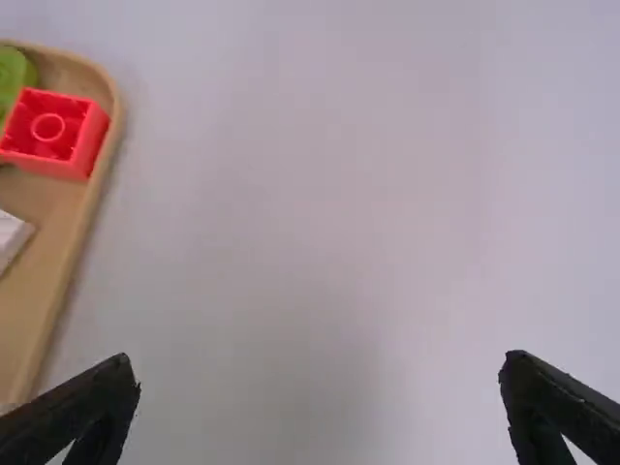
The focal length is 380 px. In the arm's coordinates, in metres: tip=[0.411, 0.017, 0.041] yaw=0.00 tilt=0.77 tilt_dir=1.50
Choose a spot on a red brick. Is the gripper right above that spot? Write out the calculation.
Red brick: at (49, 130)
Spot straight below the gripper: (307, 367)
Offset right in the image ≈ -0.113 m
Offset up in the image ≈ 0.097 m
Image right, in the arm's axes = (cos(yaw), sin(yaw)) = (cos(0.00), sin(0.00)) = (1.000, 0.000)
Image up, in the arm's axes = (-sin(yaw), cos(yaw)) = (0.000, 1.000)
Move = offset right × image right + offset up × image up = -0.113 × (1.000, 0.000) + 0.097 × (0.000, 1.000) = (-0.113, 0.097) m
New position = tip + move = (0.411, 0.017) + (-0.113, 0.097) = (0.298, 0.114) m
Distance to move = √((-0.113)² + 0.097²) = 0.149 m
Lined up (within 0.02 m)? 0.149 ≥ 0.02, so no
